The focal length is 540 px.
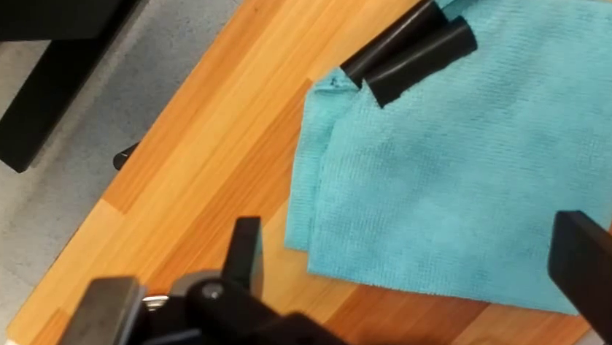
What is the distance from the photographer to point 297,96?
0.918 feet

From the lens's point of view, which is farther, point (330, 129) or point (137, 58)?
point (137, 58)

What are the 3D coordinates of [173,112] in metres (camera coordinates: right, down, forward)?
(-0.069, -0.031, 0.281)

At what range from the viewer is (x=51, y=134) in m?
0.90

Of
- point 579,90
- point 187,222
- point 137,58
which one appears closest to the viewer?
point 579,90

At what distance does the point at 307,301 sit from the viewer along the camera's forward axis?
307 millimetres

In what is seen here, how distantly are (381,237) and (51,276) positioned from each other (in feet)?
0.63

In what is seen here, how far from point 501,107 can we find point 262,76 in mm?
121

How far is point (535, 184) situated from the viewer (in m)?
0.27

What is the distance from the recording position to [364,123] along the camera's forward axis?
265 mm

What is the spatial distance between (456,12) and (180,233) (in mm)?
185

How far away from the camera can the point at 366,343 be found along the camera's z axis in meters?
0.31

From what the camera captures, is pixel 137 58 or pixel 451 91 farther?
pixel 137 58

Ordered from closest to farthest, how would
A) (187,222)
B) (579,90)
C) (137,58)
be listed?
(579,90), (187,222), (137,58)

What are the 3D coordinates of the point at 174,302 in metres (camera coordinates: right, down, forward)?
(-0.029, 0.028, 0.117)

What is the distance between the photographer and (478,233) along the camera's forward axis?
10.85 inches

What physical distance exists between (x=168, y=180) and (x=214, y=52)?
7.3cm

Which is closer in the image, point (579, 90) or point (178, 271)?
point (579, 90)

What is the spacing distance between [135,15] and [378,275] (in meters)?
0.71

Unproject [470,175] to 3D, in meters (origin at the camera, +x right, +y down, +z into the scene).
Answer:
(0.084, 0.001, 0.271)

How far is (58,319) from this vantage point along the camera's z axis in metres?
0.32

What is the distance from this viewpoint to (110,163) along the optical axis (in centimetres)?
91.4

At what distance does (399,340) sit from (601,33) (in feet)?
0.63
